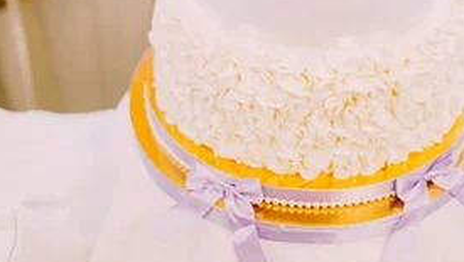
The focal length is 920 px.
- Camera distance of the purple ribbon located at 233,210?
- 0.745 m
- Could you estimate how far the lilac ribbon bow located at 420,196 is from the camera?
- 0.768 m
- Estimate the distance that separates the purple ribbon located at 233,210 and the lilac ribbon bow located at 420,196.
- 0.156 m
- Camera-to-pixel 392,240 range?
- 0.758 m
- Estimate the camera's range to pixel 326,201.
- 0.753 m
